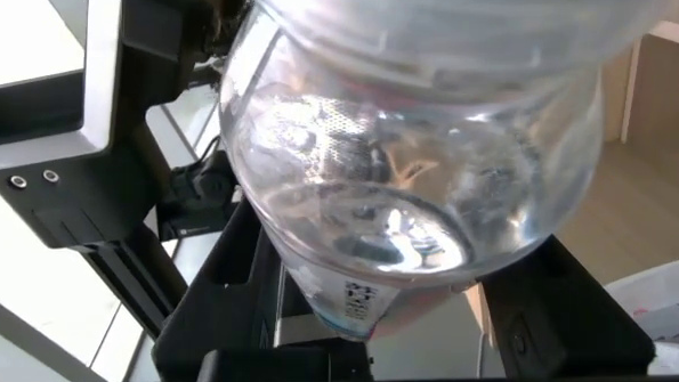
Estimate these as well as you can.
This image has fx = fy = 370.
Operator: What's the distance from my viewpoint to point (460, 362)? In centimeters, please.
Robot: 120.2
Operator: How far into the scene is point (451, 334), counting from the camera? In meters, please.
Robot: 1.281
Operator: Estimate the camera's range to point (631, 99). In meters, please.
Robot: 0.681
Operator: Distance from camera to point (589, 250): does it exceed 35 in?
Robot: no
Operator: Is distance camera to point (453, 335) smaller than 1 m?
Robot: no
